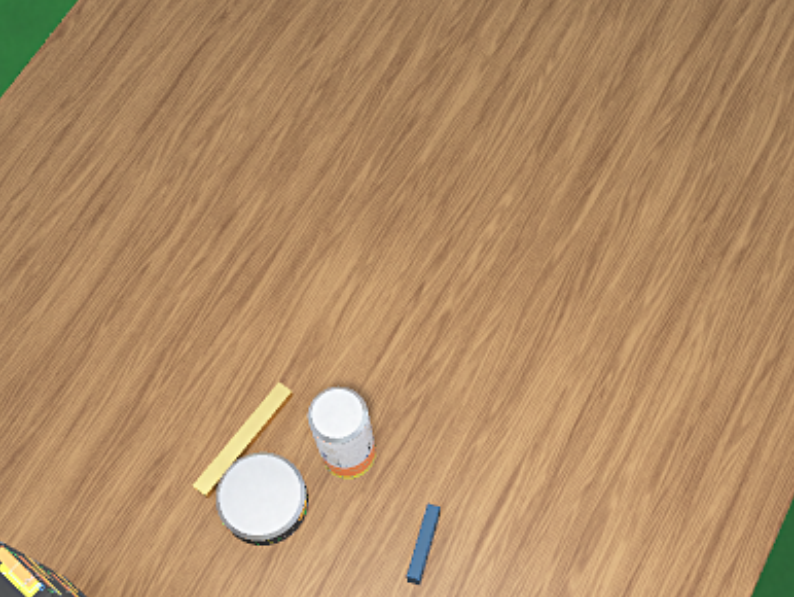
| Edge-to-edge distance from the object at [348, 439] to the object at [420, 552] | 7.1 centimeters |
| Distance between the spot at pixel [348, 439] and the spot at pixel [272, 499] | 12.8 centimeters |
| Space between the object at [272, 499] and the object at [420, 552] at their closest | 11.2 centimeters |
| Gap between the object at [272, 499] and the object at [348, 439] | 2.5 centimeters |
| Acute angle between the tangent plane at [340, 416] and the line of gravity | 90° |
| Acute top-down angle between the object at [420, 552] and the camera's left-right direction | 73° |
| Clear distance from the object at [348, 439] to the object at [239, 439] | 5.6 centimeters |
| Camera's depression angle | 67° |
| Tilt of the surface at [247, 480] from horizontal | 0° |
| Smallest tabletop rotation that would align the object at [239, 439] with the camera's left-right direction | 53° |
